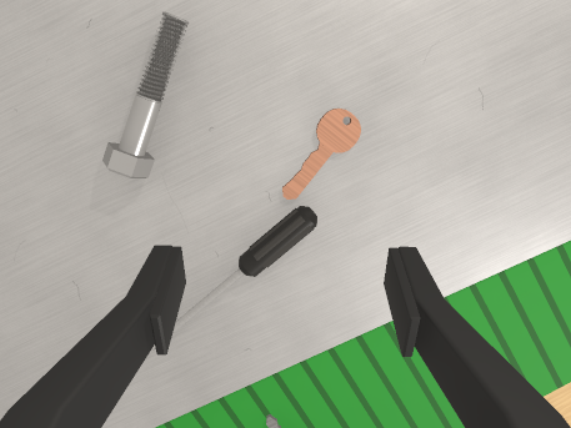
### The screwdriver near (x=261, y=255) — depth? Reply in plain English.
The camera is 221 mm from the screwdriver near (x=261, y=255).

### The spot at pixel (x=115, y=66) or the spot at pixel (x=459, y=302): which one is farther away from the camera? Reply in plain English.
That's the spot at pixel (x=459, y=302).

### How far does the camera sit from the key near (x=329, y=144)? Reply in plain English.
About 219 mm from the camera.

### Camera distance of the bolt near (x=146, y=106)? Reply in plain English.
The bolt near (x=146, y=106) sits about 200 mm away.

### What is the distance between the camera and the spot at pixel (x=163, y=233)? Reply in plain English.
Maybe 230 mm.

